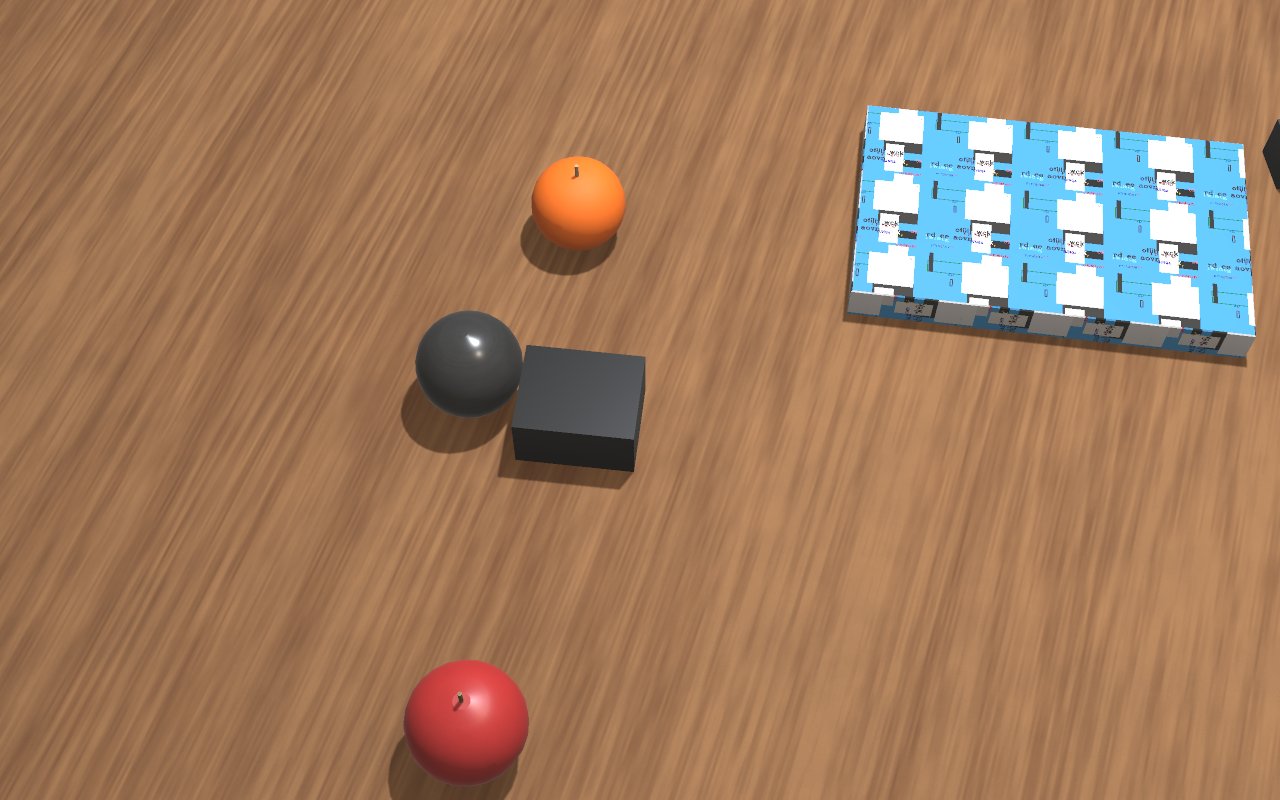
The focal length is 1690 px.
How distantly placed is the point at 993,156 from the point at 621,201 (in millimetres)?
257

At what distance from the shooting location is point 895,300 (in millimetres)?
1088

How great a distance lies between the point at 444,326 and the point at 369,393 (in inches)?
3.28

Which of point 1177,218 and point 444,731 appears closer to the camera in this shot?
point 444,731

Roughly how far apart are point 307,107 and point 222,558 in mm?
359

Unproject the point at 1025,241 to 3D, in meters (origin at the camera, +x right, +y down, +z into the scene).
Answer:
(0.253, -0.104, 1.107)

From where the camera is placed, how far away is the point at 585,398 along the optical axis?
3.369ft

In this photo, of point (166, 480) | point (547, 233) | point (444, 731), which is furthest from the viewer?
point (547, 233)

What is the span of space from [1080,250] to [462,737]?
51.7cm

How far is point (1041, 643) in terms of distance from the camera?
98.4 cm

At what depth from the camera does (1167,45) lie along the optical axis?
1.235 metres

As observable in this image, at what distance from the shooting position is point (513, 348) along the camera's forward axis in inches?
40.68

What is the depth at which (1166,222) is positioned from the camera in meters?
1.115

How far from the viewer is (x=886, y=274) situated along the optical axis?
1.093 meters

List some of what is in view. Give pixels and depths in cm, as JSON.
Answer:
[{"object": "block", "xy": [579, 408], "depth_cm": 102.3}, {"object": "ball", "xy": [469, 364], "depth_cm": 101.5}]

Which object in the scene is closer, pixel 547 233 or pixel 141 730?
pixel 141 730

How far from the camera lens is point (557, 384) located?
1.032 meters

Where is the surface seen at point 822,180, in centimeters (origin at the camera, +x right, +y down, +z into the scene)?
(12.6, -15.2, 116.8)
